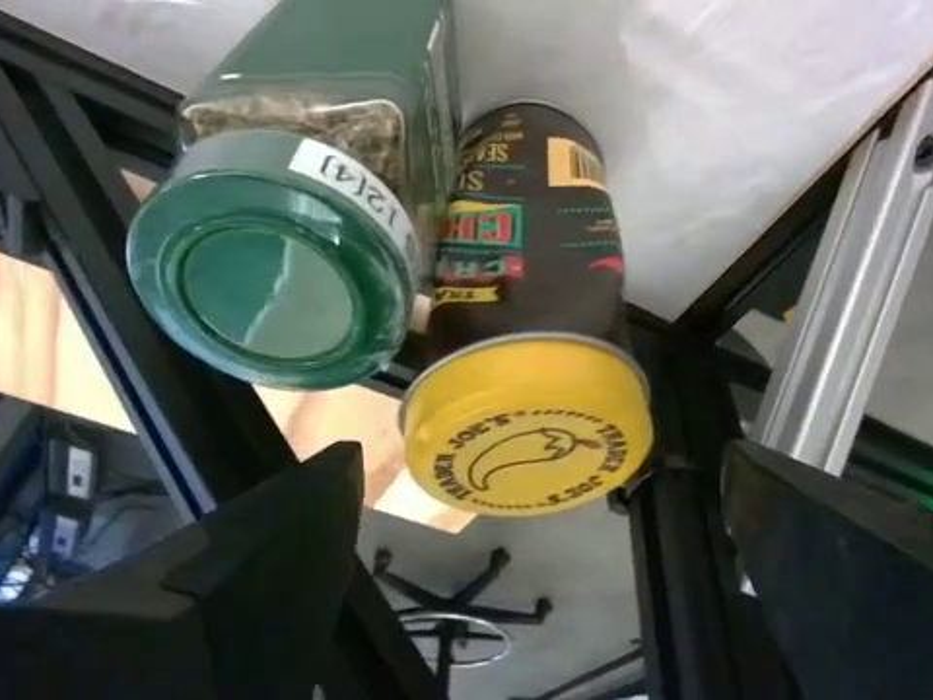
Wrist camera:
If the green-lidded jar at pixel (284,232) is going to bump into the yellow lid at pixel (527,417) by moving sideways, it has to move which way in the picture, left or right?
Options: left | right
right
Sweeping upward from the bottom border of the picture, would the green-lidded jar at pixel (284,232) be reached after the yellow lid at pixel (527,417)?
Options: no | yes
yes
Suppose the robot spins its wrist half a turn around the camera's viewing axis. Would the green-lidded jar at pixel (284,232) then appear left or right of the yellow lid at pixel (527,417)?
Options: right | left
right
Trimming the picture strip by strip from its top, does the green-lidded jar at pixel (284,232) survive longer than the yellow lid at pixel (527,417)?
Options: no | yes
no
